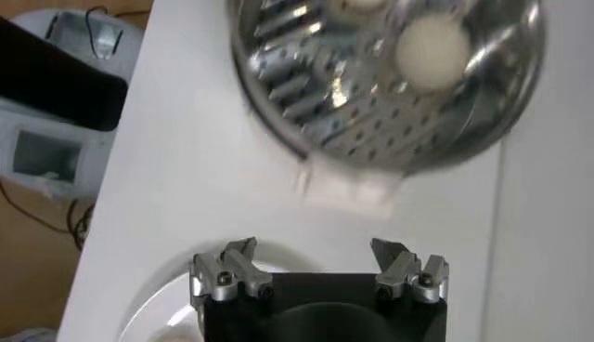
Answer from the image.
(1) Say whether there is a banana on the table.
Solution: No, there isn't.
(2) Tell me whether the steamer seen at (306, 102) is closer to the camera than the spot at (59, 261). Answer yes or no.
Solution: yes
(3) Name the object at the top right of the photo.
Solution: It is a metal steamer or colander with holes and slots in it.
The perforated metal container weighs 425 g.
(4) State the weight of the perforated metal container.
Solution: The perforated metal container weighs 425 g.
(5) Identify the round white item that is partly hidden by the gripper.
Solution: It is a white plate or shallow dish.
